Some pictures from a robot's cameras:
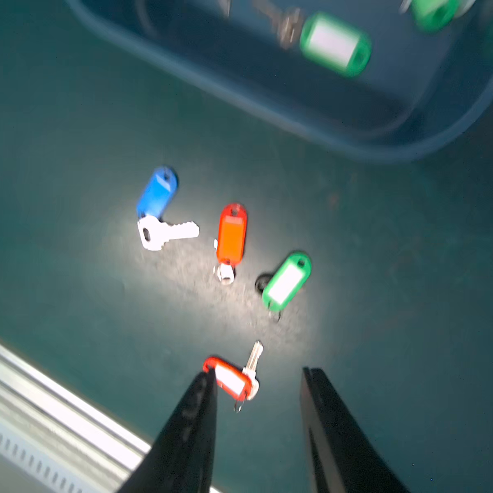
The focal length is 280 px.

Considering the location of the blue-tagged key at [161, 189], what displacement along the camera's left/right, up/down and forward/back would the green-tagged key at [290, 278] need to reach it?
Left 0.106 m, up 0.068 m, forward 0.008 m
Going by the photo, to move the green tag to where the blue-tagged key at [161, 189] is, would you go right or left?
Left
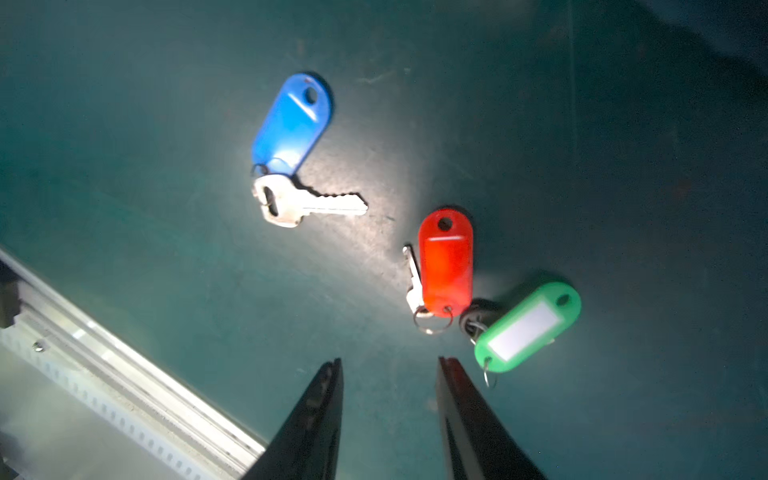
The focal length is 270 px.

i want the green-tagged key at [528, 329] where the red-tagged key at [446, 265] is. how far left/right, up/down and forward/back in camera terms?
Left 0.034 m, up 0.025 m, forward 0.001 m
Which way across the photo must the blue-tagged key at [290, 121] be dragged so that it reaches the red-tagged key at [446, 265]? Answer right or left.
Right
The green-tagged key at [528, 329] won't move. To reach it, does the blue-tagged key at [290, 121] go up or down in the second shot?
Down
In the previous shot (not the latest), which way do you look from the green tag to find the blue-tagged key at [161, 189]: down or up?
Down
